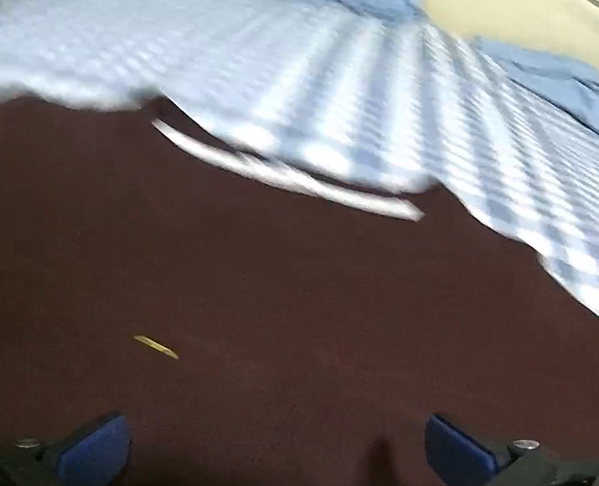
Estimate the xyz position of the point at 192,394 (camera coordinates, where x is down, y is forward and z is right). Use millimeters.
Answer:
(63, 191, -45)

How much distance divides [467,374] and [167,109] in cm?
27.4

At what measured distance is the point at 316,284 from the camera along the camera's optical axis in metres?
0.259

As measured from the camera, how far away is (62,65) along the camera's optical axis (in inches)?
15.90

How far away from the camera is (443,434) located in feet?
0.385

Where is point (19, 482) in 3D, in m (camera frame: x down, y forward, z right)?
(0.040, 0.065, -0.048)

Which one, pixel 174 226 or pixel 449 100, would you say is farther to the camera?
pixel 449 100

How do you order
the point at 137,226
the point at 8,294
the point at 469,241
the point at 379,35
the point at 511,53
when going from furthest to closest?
the point at 511,53 > the point at 379,35 > the point at 469,241 > the point at 137,226 > the point at 8,294

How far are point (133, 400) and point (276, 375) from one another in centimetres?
6.4

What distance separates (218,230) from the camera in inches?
10.69

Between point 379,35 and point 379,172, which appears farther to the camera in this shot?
point 379,35

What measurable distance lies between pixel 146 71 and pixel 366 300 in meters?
0.310

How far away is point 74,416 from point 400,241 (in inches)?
8.59

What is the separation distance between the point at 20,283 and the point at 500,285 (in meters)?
0.283

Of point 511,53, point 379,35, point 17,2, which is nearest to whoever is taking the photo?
point 17,2

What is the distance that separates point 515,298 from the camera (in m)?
0.294

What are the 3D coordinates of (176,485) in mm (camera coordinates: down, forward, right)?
(90, 160, -46)

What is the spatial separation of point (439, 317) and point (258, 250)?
0.109 m

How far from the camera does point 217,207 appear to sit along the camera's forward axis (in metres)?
0.285

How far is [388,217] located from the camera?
12.79 inches

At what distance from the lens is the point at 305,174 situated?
1.137 feet

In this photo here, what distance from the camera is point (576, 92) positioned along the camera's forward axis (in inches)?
32.21

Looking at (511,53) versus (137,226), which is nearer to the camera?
(137,226)
